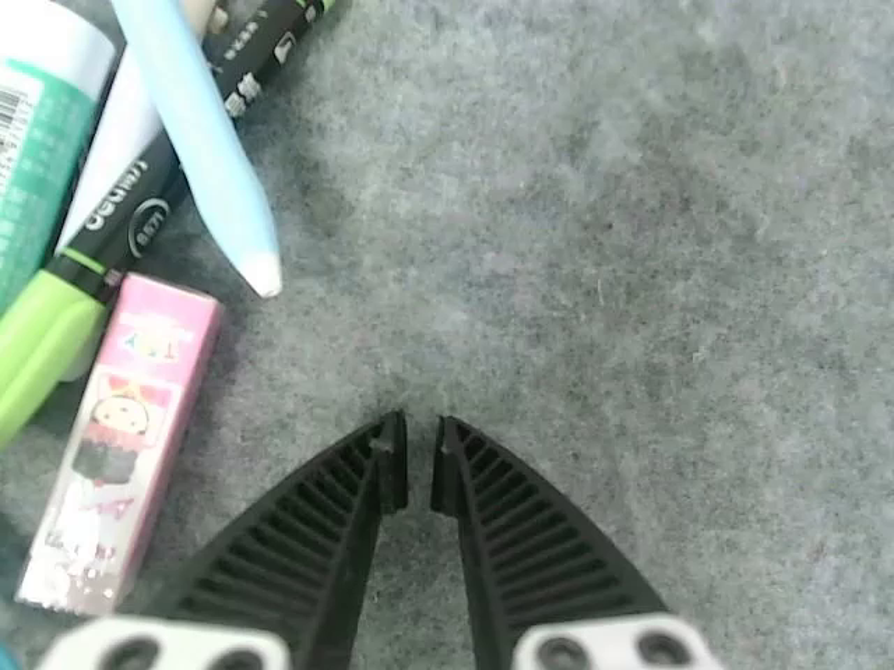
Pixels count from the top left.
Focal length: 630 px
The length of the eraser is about 6.2 centimeters.
